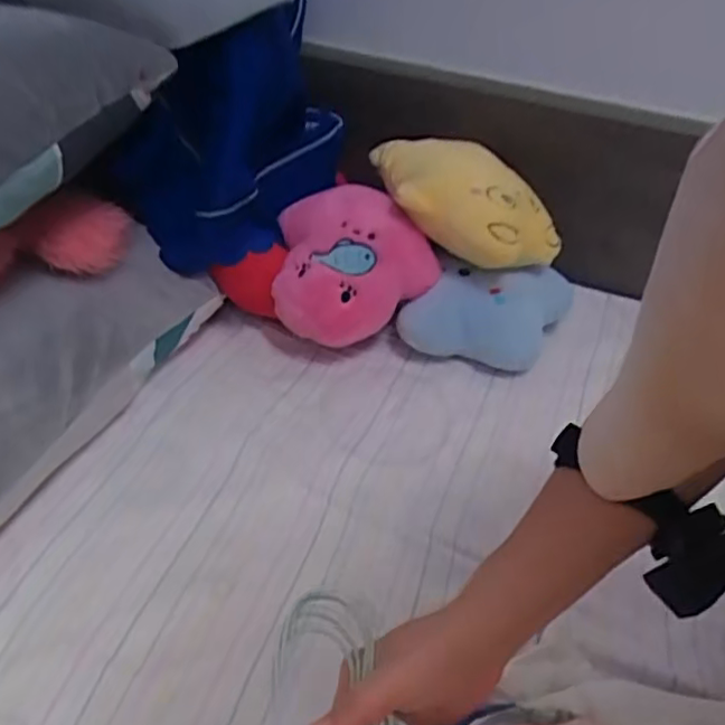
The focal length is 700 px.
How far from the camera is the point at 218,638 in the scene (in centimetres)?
52.3

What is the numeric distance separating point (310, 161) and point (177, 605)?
0.549 m

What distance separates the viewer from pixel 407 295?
2.528 ft

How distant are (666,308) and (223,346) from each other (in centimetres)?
56.1

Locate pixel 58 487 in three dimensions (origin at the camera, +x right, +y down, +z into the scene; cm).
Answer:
(-27.0, 11.1, 61.8)

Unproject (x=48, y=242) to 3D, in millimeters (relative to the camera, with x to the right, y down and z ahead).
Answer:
(-278, -106, 616)

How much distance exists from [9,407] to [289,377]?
0.298 metres

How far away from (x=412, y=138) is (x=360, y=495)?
403 millimetres

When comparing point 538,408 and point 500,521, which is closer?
point 500,521

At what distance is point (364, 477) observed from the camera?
65.7cm

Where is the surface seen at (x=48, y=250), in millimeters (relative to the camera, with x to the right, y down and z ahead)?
(-279, -100, 618)

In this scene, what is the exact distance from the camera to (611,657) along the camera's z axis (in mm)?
527

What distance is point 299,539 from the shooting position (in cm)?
59.0

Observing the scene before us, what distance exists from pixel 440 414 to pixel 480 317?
12.6 centimetres

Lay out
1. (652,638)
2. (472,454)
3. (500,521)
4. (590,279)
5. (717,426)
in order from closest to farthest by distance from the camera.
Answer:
(717,426)
(652,638)
(500,521)
(472,454)
(590,279)

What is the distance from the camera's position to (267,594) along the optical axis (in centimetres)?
54.4

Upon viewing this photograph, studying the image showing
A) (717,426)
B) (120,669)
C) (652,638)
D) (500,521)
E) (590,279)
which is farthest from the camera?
(590,279)

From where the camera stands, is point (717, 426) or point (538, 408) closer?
point (717, 426)

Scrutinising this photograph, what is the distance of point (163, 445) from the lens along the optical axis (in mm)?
666

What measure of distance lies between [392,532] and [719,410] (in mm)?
333

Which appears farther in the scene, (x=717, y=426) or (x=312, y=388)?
(x=312, y=388)

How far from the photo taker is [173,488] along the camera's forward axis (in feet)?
2.068

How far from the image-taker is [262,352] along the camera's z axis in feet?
2.601
